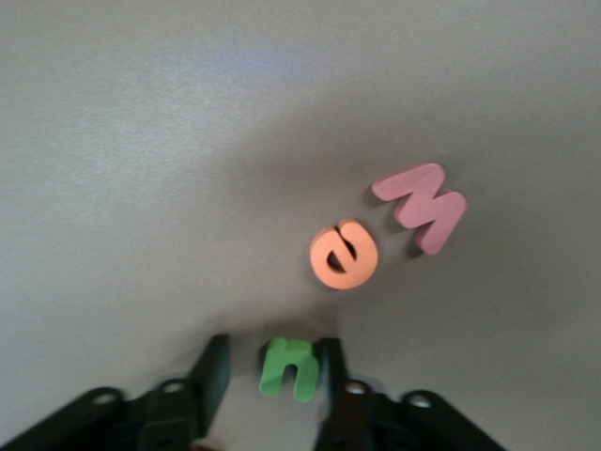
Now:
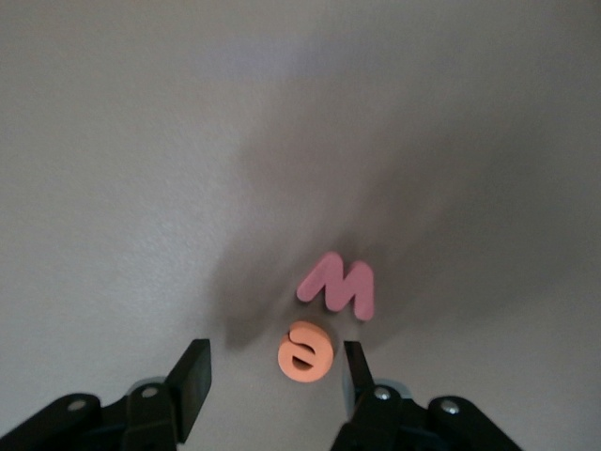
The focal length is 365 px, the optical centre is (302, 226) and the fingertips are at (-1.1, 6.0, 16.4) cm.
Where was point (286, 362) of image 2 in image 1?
[321, 255]
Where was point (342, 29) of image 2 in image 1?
out of view
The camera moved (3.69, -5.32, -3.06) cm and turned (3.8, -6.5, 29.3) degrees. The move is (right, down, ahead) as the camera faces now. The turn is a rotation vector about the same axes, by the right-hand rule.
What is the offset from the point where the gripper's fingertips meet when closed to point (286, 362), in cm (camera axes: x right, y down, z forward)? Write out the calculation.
Same point in image 1: (321, 255)
Lens distortion: small
Without the rotation = (321, 255) rotated by (-3.8, 6.5, -29.3) degrees = (380, 255)
Disparity in y = 255 − 362 = -107 px
Pixels from centre = 255 − 226 = 29 px
Depth = (focal length × move down − pixels from centre × move ahead) / disparity = (365 × (-5.32) − 29 × (-3.06)) / (-107) = (-1941.8 − (-88.74)) / (-107) = -1853.06 / (-107) = 17.3 cm
Right of the camera = (x − centre x) × depth / focal length = (286 − 302) × 17.3 / 365 = -0.8 cm
Down from the camera = (y − centre y) × depth / focal length = (362 − 226) × 17.3 / 365 = 6.4 cm
From the fingertips = (right, down, depth) − fingertips = (-0.8, 6.4, 17.3) − (-1.1, 6.0, 16.4) = (0.3, 0.4, 0.9) cm
Between the fingers? maybe
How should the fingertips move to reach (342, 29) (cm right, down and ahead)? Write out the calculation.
Same point in image 1: out of view, so can't triangulate
Estimated depth ≈ 15.5 cm
Right of the camera = (x − centre x) × depth / focal length = (342 − 302) × 15.5 / 365 = 1.7 cm
Down from the camera = (y − centre y) × depth / focal length = (29 − 226) × 15.5 / 365 = -8.4 cm
From the fingertips = (right, down, depth) − fingertips = (1.7, -8.4, 15.5) − (-1.1, 6.0, 16.4) = (2.8, -14.4, -0.9) cm
Between the fingers? no
